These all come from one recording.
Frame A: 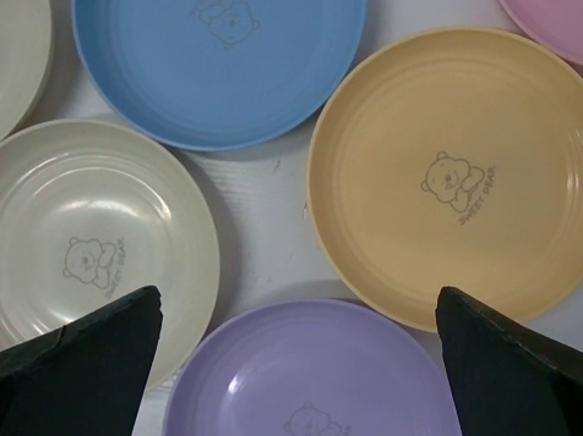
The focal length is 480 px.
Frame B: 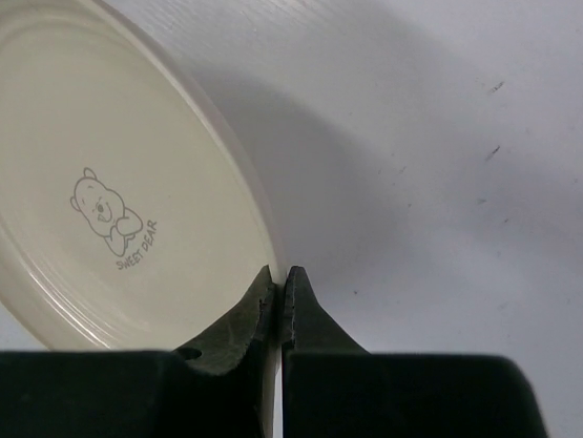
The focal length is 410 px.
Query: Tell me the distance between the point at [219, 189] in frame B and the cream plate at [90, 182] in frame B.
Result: about 6.8 cm
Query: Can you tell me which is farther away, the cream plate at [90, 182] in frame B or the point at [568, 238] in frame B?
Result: the point at [568, 238] in frame B
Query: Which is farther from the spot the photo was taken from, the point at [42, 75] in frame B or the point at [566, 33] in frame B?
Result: the point at [566, 33] in frame B
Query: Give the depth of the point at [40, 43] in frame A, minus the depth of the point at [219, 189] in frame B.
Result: 20.8 cm
